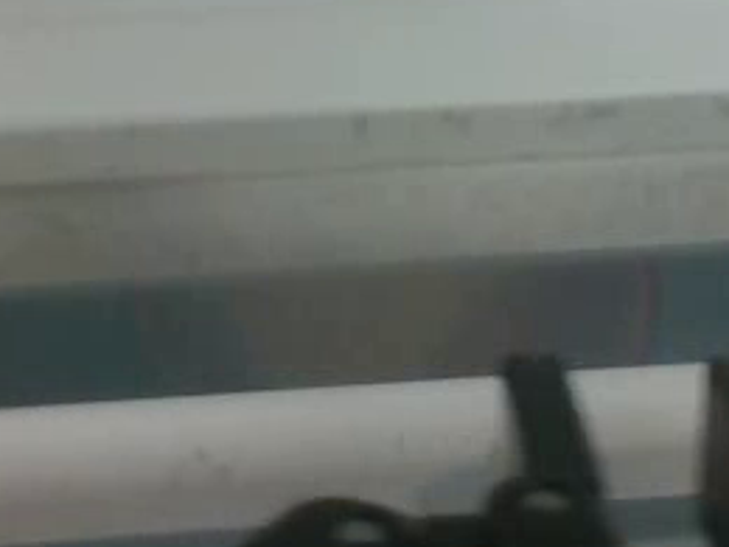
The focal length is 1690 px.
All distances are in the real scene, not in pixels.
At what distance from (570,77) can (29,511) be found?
0.11m

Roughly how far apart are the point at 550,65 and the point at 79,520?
10.6 centimetres

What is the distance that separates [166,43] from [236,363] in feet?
0.27

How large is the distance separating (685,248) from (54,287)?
0.12 m

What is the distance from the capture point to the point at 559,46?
0.28 m

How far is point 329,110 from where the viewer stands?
0.901ft

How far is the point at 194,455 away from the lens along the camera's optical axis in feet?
0.87

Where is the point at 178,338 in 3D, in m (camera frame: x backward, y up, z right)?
(-0.331, -0.012, -0.036)

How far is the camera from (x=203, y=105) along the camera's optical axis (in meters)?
0.27

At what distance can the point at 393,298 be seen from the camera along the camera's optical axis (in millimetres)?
325

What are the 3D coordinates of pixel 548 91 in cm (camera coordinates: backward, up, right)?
(-27.8, 3.0, 3.0)

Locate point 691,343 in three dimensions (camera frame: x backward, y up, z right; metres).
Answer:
(-0.350, -0.014, 0.067)

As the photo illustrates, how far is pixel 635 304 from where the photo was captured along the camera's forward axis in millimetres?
337

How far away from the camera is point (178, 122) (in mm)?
273

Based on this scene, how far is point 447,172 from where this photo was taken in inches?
11.39

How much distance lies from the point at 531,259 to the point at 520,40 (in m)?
0.05

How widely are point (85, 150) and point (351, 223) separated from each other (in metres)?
0.05

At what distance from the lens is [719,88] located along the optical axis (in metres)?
0.28
